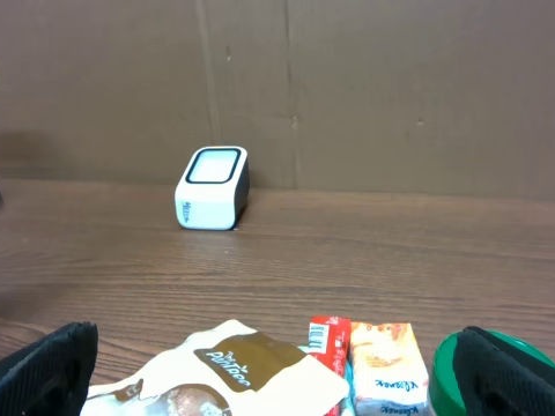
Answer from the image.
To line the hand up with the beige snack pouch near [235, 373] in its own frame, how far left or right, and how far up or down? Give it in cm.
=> The sideways and vertical offset from the gripper's axis to the beige snack pouch near [235, 373] is 3.1 cm left and 15.3 cm down.
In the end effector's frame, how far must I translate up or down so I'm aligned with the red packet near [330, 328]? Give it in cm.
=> The TCP, moving up or down in the end effector's frame to center on the red packet near [330, 328], needs to go 14.7 cm down.
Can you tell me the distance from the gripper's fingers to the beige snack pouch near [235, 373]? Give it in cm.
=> The beige snack pouch near [235, 373] is 20.0 cm away.
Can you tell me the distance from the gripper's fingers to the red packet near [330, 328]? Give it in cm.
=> The red packet near [330, 328] is 22.6 cm away.
